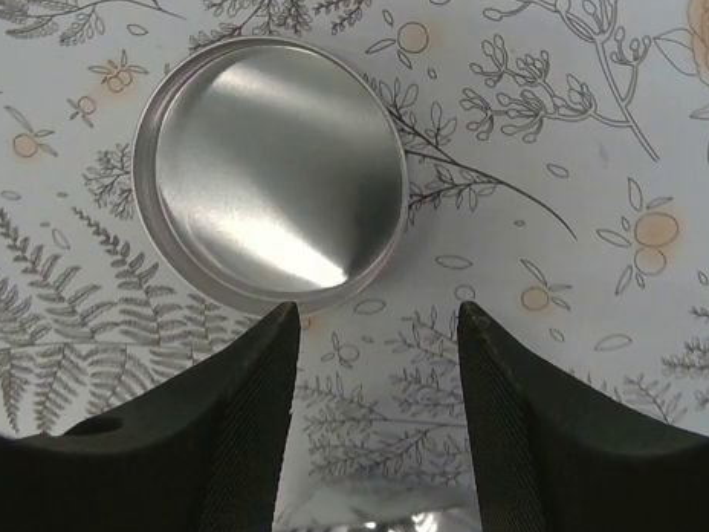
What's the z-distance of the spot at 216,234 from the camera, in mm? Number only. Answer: 203
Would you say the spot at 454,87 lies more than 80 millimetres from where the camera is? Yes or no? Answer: yes
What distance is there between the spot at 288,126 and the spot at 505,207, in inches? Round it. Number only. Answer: 3
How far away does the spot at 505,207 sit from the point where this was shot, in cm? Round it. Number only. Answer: 18
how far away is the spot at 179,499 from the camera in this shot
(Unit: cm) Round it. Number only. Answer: 6
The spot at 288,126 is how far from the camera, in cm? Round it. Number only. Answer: 19
